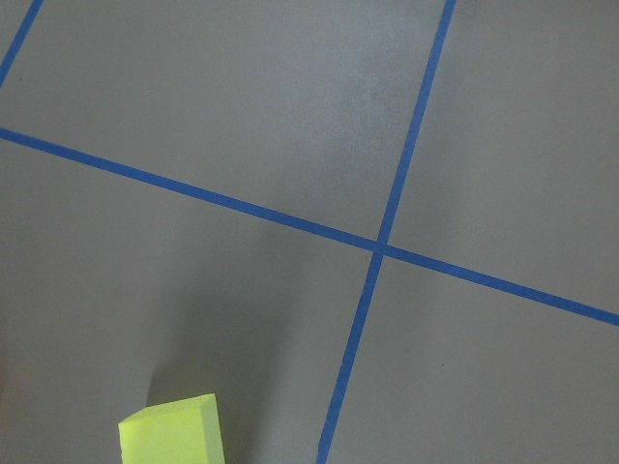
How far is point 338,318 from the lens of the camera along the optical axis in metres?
0.399

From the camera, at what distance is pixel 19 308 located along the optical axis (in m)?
0.393

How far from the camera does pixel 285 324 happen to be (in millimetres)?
397

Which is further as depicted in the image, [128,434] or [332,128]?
[332,128]

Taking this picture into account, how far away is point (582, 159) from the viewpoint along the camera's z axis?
43.3 cm

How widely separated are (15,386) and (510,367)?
0.431 meters

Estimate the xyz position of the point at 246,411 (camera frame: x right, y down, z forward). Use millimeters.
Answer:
(-55, 155, 383)

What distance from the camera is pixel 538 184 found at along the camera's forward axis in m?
0.427

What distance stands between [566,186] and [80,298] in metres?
0.463

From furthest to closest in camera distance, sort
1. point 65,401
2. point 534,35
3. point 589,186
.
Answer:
point 534,35
point 589,186
point 65,401

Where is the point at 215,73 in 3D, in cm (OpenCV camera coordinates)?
(-9.3, -15.4, 44.0)

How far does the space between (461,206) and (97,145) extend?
1.149 feet

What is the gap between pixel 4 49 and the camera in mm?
439

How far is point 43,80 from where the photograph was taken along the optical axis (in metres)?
0.434

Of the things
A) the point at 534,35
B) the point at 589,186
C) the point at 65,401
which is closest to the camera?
the point at 65,401

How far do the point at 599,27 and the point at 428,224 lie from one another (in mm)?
283

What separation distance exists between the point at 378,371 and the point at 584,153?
0.955ft

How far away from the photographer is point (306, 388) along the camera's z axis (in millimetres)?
388

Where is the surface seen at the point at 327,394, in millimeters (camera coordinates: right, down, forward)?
(15, 143, 387)

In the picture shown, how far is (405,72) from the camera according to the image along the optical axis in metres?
0.446

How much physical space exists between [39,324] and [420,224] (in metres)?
0.353

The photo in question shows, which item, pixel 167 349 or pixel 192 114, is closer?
pixel 167 349

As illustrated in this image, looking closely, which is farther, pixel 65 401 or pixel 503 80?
pixel 503 80
